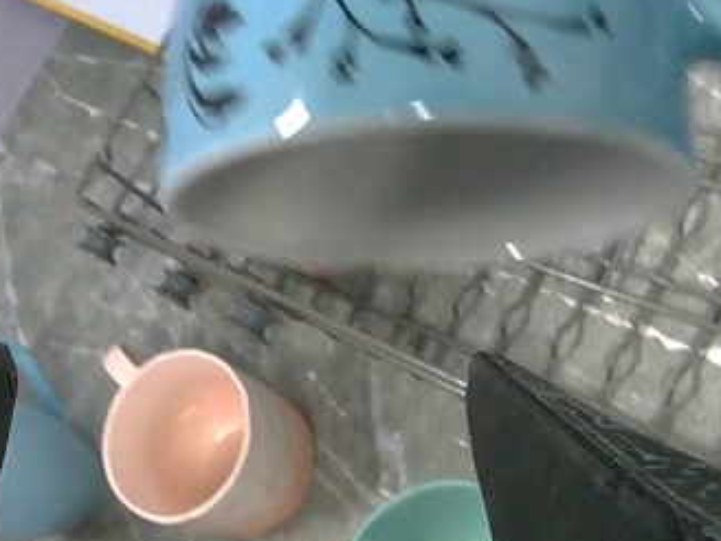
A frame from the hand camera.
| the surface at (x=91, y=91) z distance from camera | 67.6 centimetres |
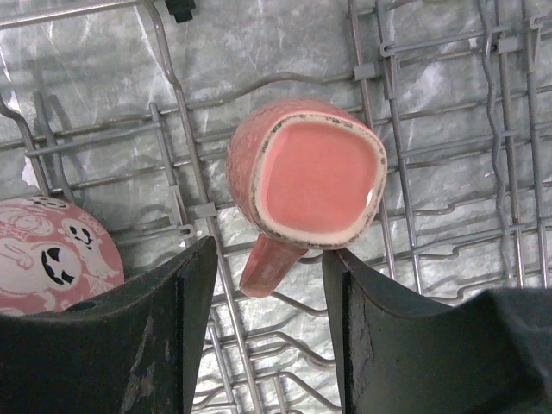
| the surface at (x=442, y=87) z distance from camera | 19.9 centimetres |
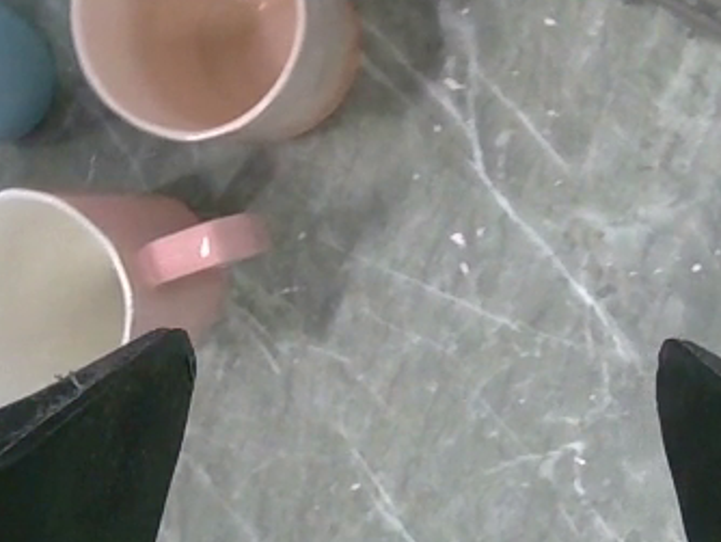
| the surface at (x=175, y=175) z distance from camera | 40.3 centimetres |
